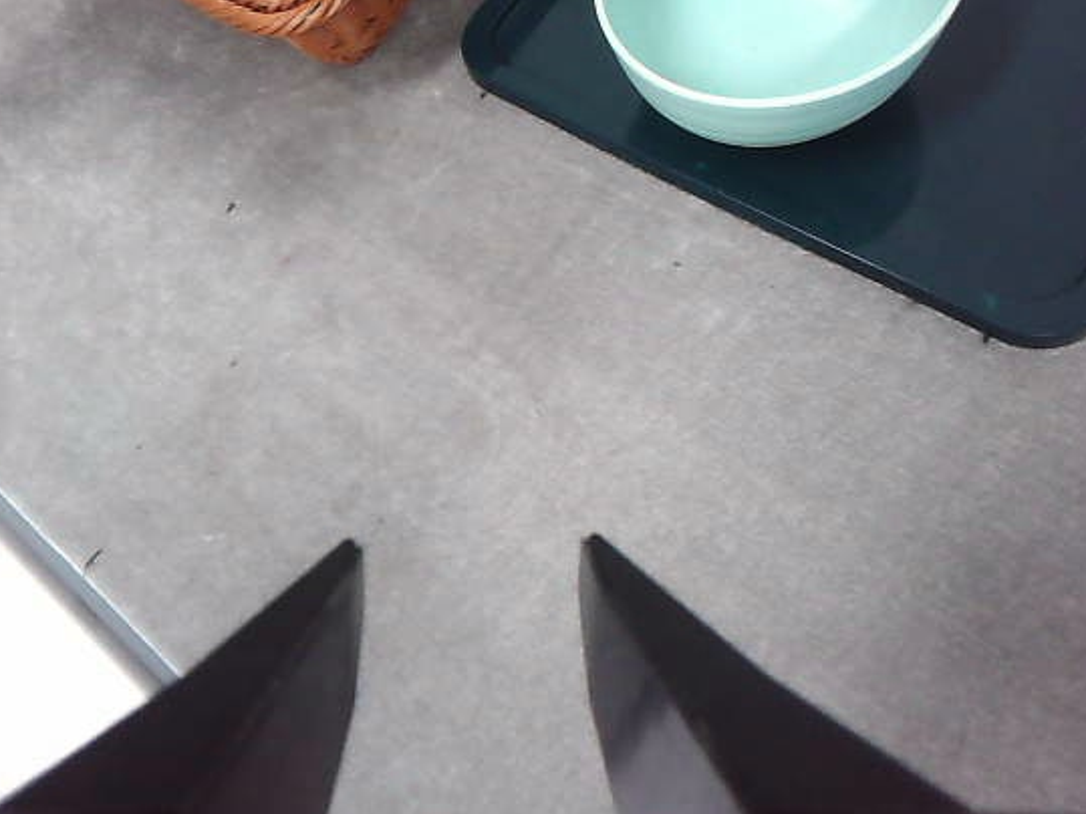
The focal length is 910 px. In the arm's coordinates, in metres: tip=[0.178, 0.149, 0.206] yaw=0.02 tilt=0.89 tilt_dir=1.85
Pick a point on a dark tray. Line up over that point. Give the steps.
Dark tray: pixel (956, 196)
Spot straight below the gripper: (649, 712)
Offset right in the image ≈ 0.119 m
Offset up in the image ≈ 0.162 m
Image right, in the arm's axes = (cos(yaw), sin(yaw)) = (cos(0.02), sin(0.02)) = (1.000, 0.020)
Image up, in the arm's axes = (-sin(yaw), cos(yaw)) = (-0.020, 1.000)
Move = offset right · image right + offset up · image up = 0.119 · (1.000, 0.020) + 0.162 · (-0.020, 1.000) = (0.116, 0.164) m
Target = tip + move = (0.178, 0.149) + (0.116, 0.164) = (0.294, 0.313) m
Length of the move = √(0.116² + 0.164²) = 0.201 m
Already lined up (within 0.02 m)? 0.201 ≥ 0.02, so no
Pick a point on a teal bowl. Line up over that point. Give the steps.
Teal bowl: pixel (770, 1)
Spot straight below the gripper: (649, 712)
Offset right in the image ≈ 0.073 m
Offset up in the image ≈ 0.263 m
Image right, in the arm's axes = (cos(yaw), sin(yaw)) = (cos(0.02), sin(0.02)) = (1.000, 0.020)
Image up, in the arm's axes = (-sin(yaw), cos(yaw)) = (-0.020, 1.000)
Move = offset right · image right + offset up · image up = 0.073 · (1.000, 0.020) + 0.263 · (-0.020, 1.000) = (0.068, 0.264) m
Target = tip + move = (0.178, 0.149) + (0.068, 0.264) = (0.246, 0.413) m
Length of the move = √(0.068² + 0.264²) = 0.273 m
Already lined up (within 0.02 m)? 0.273 ≥ 0.02, so no
